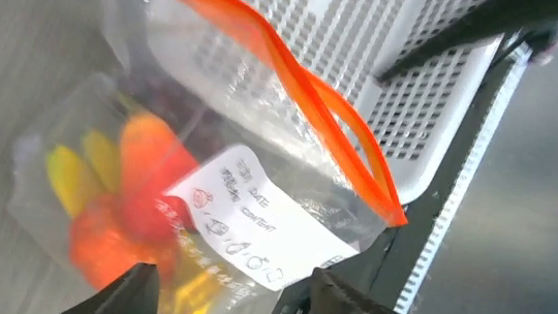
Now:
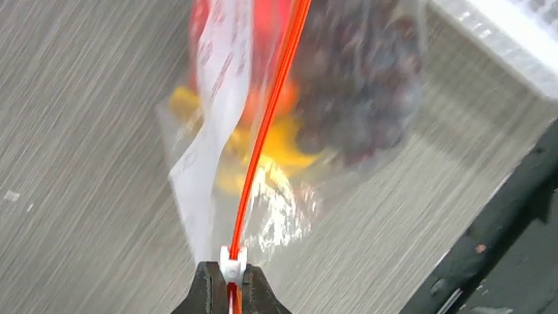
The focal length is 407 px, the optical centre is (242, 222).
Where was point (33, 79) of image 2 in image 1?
out of view
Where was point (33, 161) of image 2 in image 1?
out of view
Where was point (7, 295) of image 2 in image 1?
out of view
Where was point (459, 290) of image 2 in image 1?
[299, 311]
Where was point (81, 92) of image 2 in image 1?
out of view
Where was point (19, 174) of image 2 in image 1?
out of view
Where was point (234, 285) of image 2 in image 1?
on the gripper
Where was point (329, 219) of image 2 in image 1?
hidden
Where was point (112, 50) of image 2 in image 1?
out of view
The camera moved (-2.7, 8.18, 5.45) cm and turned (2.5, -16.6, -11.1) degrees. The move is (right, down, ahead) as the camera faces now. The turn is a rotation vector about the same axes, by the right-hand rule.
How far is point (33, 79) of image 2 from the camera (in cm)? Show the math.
Match in image 1: out of view, so can't triangulate
Depth ~ 33.1 cm
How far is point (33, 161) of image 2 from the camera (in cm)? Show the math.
Match in image 1: out of view, so can't triangulate
Depth ~ 34.0 cm
